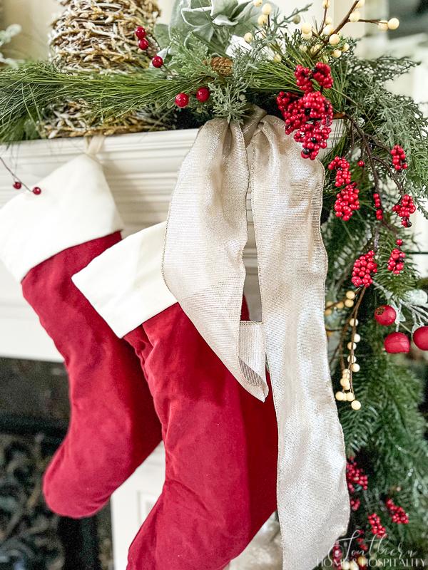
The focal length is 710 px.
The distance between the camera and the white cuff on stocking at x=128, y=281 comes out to 93.4 centimeters.
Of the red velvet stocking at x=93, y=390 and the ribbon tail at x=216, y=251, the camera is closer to the ribbon tail.
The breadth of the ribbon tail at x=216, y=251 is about 9.3 centimeters.
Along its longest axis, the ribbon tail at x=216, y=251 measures 31.3 centimeters.
